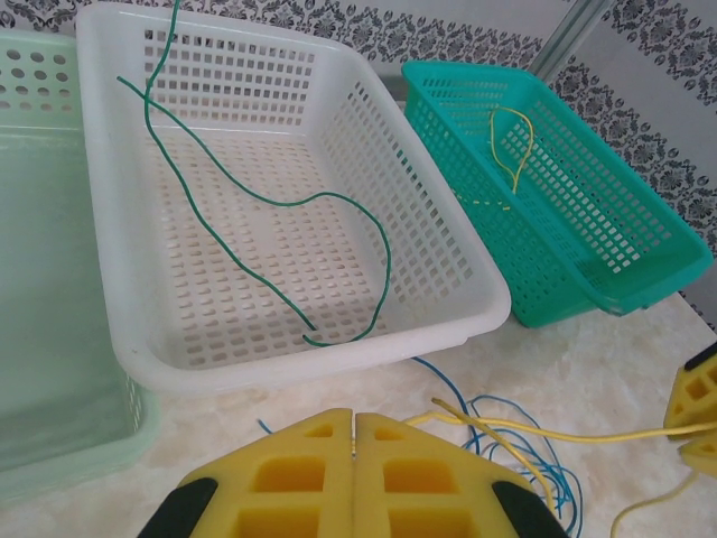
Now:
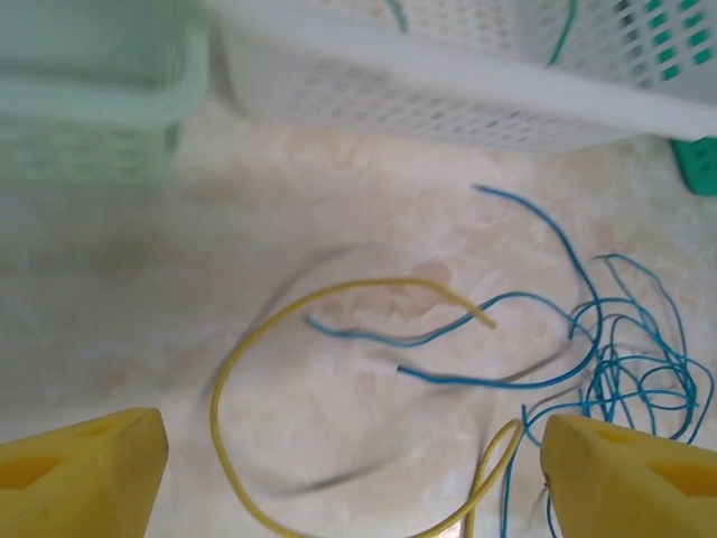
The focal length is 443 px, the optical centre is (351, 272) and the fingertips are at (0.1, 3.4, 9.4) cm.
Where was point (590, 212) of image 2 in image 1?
[453, 370]
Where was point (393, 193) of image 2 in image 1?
[301, 407]
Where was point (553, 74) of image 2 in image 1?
[362, 343]
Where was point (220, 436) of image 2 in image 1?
out of view
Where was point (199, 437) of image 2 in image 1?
out of view
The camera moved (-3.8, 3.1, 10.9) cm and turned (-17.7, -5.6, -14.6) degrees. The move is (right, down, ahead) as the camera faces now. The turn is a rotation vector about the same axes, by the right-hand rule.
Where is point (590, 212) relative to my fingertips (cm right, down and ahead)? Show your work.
Same point in image 1: (453, 370)
Lens distortion: small
With the camera's turn undone = (453, 370) rotated by (17.7, 5.6, 14.6) degrees = (485, 262)
Disparity in x = 485 - 590 = -105 px
Pixels from centre = 485 - 351 = 134 px
Depth = (focal length * move right - pixels from centre * move ahead) / disparity = (443 * (-3.8) - 134 * 10.9) / (-105) = (-1683.4 - 1460.6) / (-105) = -3144 / (-105) = 29.9 cm
Right of the camera ≈ 16.4 cm
Down from the camera ≈ -4.1 cm
Offset = (right, down, depth) - fingertips = (16.4, -4.1, 29.9) - (0.1, 3.4, 9.4) = (16.3, -7.5, 20.5) cm
Between the fingers? no
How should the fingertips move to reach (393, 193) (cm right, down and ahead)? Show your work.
Same point in image 1: (301, 407)
Lens distortion: small
With the camera's turn undone = (301, 407) rotated by (17.7, 5.6, 14.6) degrees = (332, 256)
Disparity in y = 256 - 193 = 63 px
Pixels from centre = 256 - 272 = -16 px
Depth = (focal length * move down - pixels from centre * move ahead) / disparity = (443 * 3.1 - (-16) * 10.9) / 63 = (1373.3 - (-174.4)) / 63 = 1547.7 / 63 = 24.6 cm
Right of the camera = (x - centre x) * depth / focal length = (393 - 351) * 24.6 / 443 = 2.3 cm
Down from the camera = (y - centre y) * depth / focal length = (193 - 272) * 24.6 / 443 = -4.4 cm
Offset = (right, down, depth) - fingertips = (2.3, -4.4, 24.6) - (0.1, 3.4, 9.4) = (2.2, -7.8, 15.2) cm
Between the fingers? no
